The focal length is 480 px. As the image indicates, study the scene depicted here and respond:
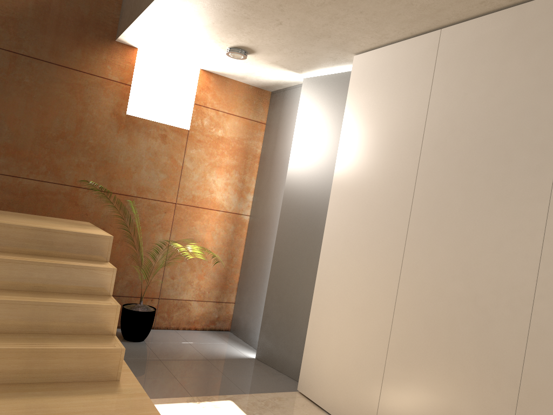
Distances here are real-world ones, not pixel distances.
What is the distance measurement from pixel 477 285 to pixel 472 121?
86 cm

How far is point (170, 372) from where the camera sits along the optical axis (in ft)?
11.5

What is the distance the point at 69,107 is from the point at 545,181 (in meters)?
3.58

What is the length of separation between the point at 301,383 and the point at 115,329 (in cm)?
138

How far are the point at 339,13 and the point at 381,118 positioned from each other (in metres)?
0.71

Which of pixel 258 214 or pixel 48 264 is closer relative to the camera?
pixel 48 264

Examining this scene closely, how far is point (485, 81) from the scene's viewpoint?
2.51 meters

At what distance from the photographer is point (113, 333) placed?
2.88 meters

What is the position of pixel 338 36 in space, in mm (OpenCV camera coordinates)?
(419, -1158, 3245)

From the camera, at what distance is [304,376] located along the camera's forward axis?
11.2ft

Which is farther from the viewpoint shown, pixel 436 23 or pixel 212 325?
pixel 212 325

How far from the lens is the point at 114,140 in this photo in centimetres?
424

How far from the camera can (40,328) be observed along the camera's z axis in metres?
2.67

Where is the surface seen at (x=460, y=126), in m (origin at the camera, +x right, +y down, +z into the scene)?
(1.00, -0.44, 2.60)

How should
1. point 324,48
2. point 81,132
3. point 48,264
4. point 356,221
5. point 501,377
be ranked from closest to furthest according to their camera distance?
point 501,377 → point 48,264 → point 356,221 → point 324,48 → point 81,132

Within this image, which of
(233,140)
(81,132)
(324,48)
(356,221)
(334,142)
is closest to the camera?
(356,221)

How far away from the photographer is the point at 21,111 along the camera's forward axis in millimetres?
3861

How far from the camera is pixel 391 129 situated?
3054 millimetres

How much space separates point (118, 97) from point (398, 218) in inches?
107

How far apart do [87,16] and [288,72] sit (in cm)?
176

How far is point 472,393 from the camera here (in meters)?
2.30

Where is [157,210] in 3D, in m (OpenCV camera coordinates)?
(-1.11, 0.03, 4.49)

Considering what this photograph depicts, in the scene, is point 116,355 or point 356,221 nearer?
point 116,355
